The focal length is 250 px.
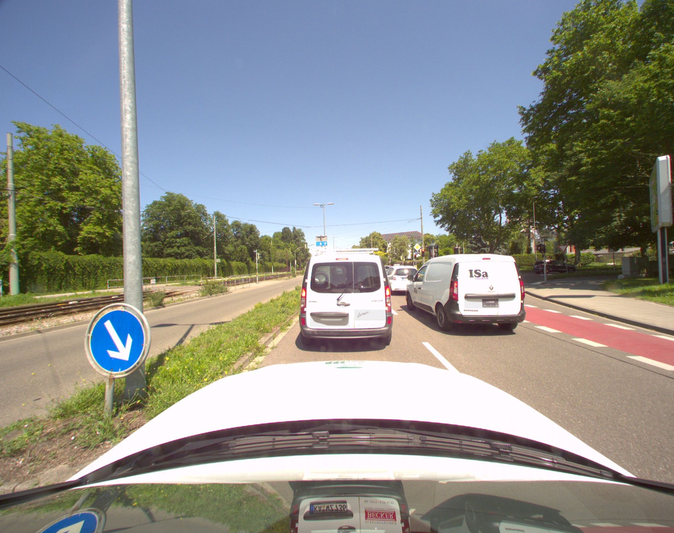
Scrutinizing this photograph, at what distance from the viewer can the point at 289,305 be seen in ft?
26.6

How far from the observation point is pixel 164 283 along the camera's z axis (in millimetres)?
30238

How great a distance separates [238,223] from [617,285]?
68.4 m

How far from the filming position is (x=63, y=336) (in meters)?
6.47

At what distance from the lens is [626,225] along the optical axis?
16.1 meters

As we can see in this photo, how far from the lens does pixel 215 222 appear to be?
43751 mm

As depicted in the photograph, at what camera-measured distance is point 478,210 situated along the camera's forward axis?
1559 inches

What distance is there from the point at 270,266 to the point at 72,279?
187 ft

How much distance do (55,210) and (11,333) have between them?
24688 mm

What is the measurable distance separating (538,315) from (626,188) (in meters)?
15.7

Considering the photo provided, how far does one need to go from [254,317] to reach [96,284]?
2455 centimetres

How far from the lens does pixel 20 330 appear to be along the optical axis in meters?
7.21

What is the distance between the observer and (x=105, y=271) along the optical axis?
75.0ft

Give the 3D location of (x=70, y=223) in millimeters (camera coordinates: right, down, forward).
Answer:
(-29361, -4480, 27322)

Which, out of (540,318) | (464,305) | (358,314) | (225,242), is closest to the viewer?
(358,314)

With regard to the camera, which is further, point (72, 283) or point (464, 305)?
point (72, 283)

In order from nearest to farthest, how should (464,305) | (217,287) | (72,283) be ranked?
1. (464,305)
2. (217,287)
3. (72,283)

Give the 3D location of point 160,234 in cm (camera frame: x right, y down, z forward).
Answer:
(-3250, -540, 4519)

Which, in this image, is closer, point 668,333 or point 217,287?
point 668,333

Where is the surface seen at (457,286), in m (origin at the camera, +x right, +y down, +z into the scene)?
(2.51, 0.46, 5.47)

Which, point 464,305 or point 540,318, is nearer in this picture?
point 464,305

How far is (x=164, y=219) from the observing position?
42458mm

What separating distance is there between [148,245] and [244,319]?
49379 mm
